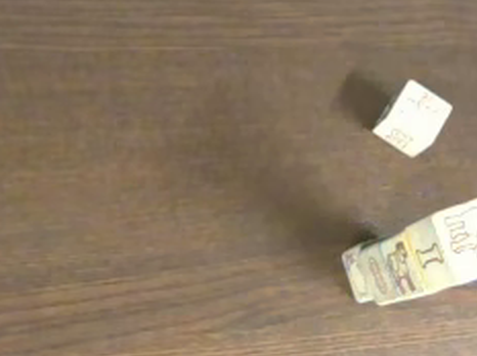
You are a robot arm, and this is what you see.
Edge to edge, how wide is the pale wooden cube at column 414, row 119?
3.2 cm.
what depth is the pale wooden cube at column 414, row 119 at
39.1 cm.
